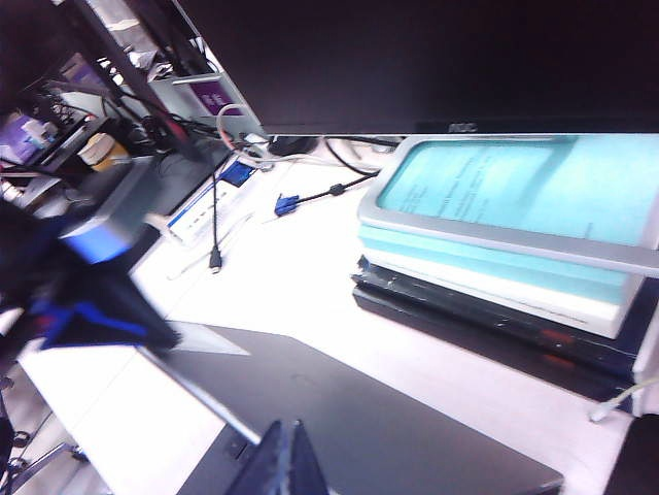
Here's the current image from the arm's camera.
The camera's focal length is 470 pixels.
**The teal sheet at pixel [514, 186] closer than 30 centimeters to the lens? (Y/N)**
N

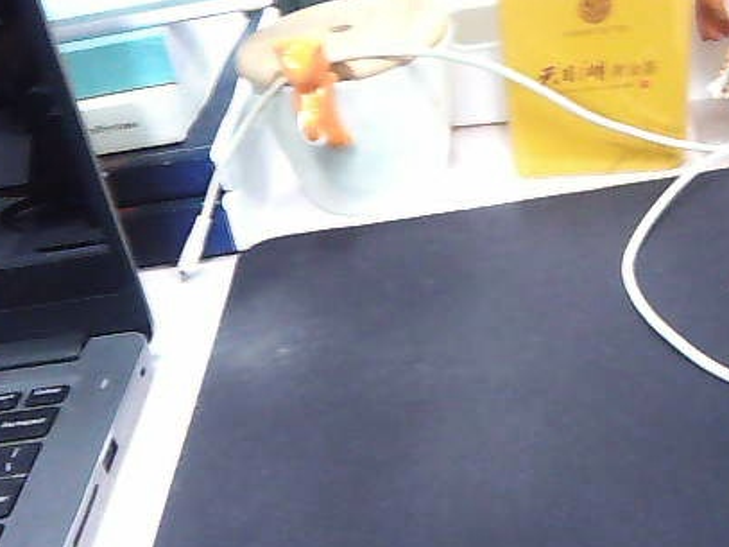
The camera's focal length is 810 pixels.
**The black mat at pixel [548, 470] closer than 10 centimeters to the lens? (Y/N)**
N

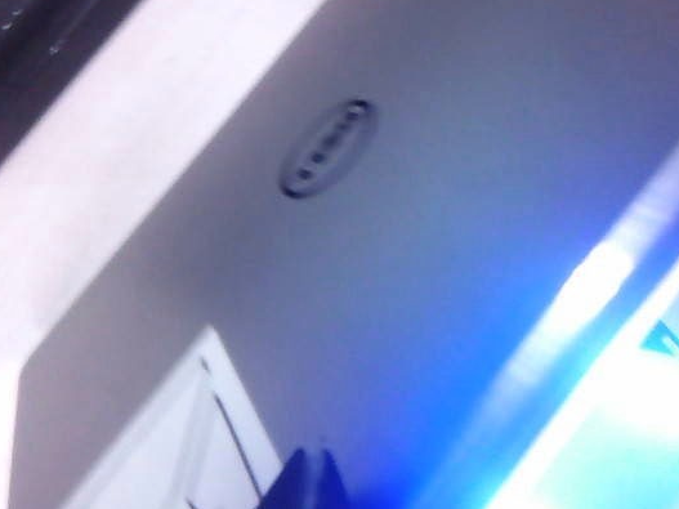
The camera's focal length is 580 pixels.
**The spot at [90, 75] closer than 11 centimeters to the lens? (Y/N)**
N

